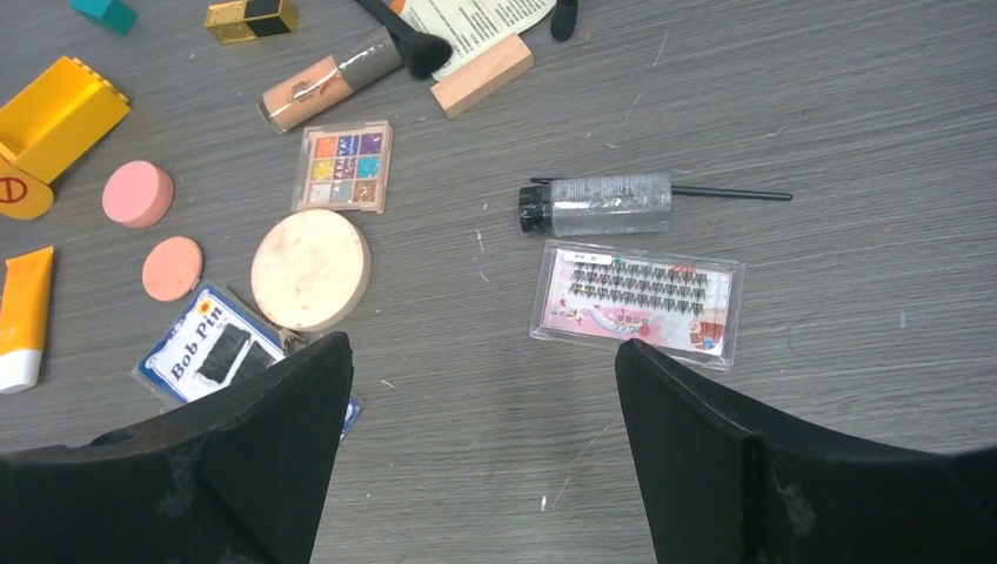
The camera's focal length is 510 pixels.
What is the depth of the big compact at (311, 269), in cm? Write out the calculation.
Physical size ~ 8.9 cm
Opposite edges: (269, 320), (350, 223)
Size in pixels = sqrt((350 - 269)**2 + (320 - 223)**2) = 126 px
Depth = focal length * physical size / size in pixels = 510 * 8.9 / 126 = 36.0 cm
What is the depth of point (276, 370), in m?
0.11
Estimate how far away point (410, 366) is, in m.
0.34
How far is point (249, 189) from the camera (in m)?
0.40
